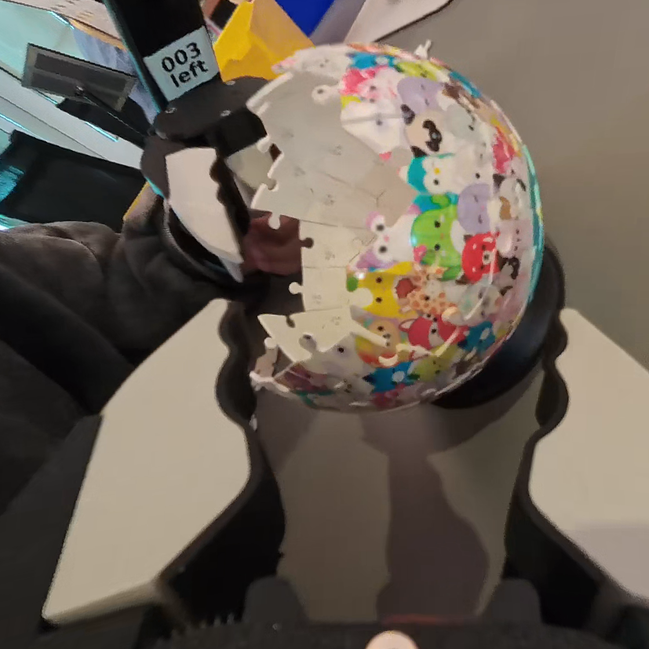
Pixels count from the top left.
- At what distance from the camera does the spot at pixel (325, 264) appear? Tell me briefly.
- About 5.0 inches.
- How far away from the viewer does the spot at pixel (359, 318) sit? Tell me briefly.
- About 5.0 inches from the camera.
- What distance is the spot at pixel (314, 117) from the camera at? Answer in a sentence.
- The camera is 5.1 inches from the spot at pixel (314, 117).
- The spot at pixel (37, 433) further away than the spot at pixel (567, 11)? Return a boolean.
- true
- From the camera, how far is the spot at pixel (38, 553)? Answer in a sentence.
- It's about 2.7 inches away.
